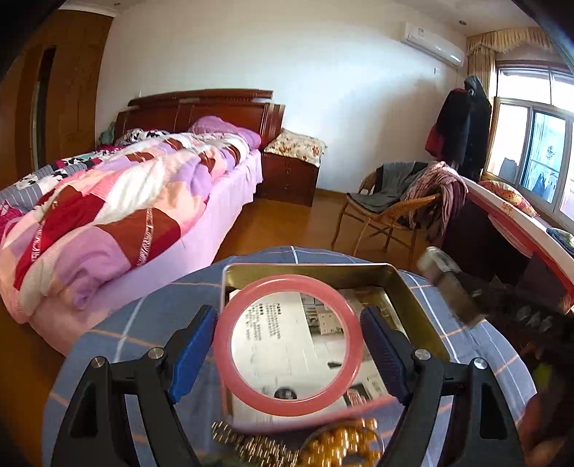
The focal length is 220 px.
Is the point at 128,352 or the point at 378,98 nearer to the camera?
the point at 128,352

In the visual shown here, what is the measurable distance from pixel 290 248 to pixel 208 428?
268 millimetres

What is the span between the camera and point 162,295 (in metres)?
0.209

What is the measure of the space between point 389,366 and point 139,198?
72.9 centimetres

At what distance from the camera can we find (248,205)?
77.91 inches

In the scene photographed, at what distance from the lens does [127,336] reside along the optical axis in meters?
0.153

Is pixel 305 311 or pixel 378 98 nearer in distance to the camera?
pixel 305 311

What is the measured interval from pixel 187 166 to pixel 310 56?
196.5 cm

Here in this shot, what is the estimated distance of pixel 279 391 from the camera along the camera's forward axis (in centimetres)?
14.9

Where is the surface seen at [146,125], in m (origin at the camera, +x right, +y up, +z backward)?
(-1.550, 1.232, -1.920)

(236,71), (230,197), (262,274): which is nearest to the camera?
(262,274)

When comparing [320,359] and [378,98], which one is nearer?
[320,359]

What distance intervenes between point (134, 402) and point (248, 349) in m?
0.117

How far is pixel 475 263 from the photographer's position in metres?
1.104

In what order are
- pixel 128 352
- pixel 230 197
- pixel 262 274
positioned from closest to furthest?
pixel 128 352
pixel 262 274
pixel 230 197

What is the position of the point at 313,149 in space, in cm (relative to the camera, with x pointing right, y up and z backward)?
(23.9, 77.1, -193.2)

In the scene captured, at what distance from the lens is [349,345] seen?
9.9 centimetres

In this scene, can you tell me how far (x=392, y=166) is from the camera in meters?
1.322

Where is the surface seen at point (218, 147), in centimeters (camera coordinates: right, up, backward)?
(-41.1, 52.4, -124.5)

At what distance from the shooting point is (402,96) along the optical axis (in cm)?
185.6

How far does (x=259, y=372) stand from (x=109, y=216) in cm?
62.0

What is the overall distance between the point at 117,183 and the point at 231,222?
72.9 cm

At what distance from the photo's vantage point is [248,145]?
1.686 m
